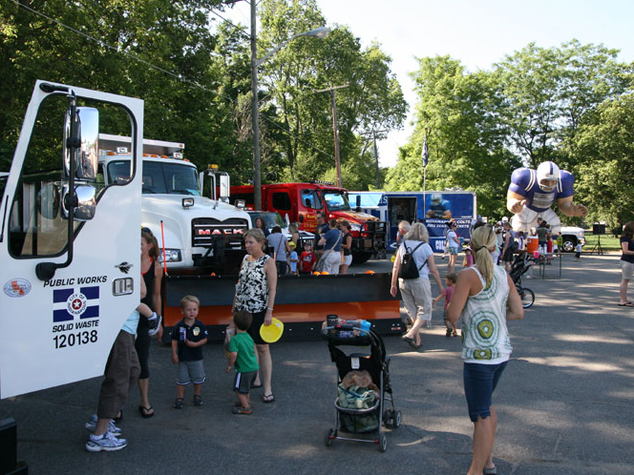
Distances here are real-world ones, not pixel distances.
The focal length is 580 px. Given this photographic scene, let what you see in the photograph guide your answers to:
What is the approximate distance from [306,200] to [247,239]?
16.7 metres

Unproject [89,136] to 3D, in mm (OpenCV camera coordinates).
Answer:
(-1463, -647, 3760)

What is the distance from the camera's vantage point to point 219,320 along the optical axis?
8.74 meters

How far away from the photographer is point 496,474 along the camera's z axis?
14.5 feet

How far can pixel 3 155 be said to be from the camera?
19.8ft

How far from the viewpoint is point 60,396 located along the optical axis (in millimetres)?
6373

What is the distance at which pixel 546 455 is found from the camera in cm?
478

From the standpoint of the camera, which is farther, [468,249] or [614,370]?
[468,249]

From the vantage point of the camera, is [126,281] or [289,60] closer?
[126,281]

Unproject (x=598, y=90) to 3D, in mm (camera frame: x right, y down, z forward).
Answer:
(20687, -10851, 42573)

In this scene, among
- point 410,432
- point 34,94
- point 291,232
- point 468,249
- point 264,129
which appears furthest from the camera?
point 264,129

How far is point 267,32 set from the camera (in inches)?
1853

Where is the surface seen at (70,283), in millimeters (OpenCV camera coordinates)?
(-1740, 326, 4137)

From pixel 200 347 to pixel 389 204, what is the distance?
21877 mm

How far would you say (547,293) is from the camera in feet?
48.1

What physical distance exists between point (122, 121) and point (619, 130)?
110 feet

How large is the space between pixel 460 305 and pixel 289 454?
1.94 m

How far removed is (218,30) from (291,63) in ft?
21.4

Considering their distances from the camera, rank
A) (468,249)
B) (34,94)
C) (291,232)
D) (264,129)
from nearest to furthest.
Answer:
(34,94), (468,249), (291,232), (264,129)

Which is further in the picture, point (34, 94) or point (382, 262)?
point (382, 262)

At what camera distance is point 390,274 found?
9087 millimetres

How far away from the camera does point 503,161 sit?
43.1 meters

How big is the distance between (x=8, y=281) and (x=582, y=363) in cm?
689
